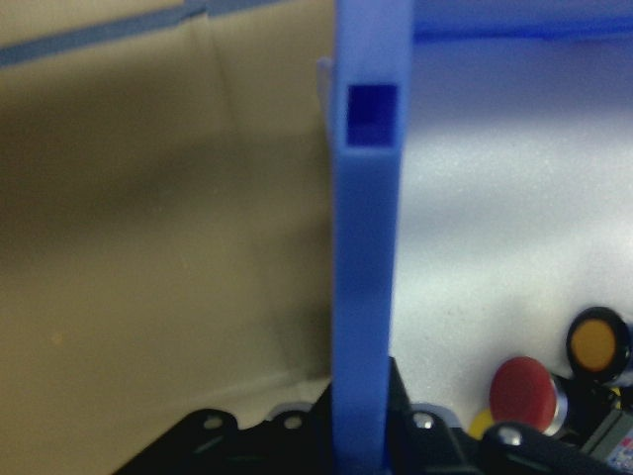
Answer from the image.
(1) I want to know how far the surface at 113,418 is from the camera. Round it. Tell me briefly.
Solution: Somewhere near 0.33 meters.
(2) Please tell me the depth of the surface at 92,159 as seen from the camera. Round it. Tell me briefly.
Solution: I'd say 0.28 meters.
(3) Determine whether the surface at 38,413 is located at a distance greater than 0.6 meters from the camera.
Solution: No.
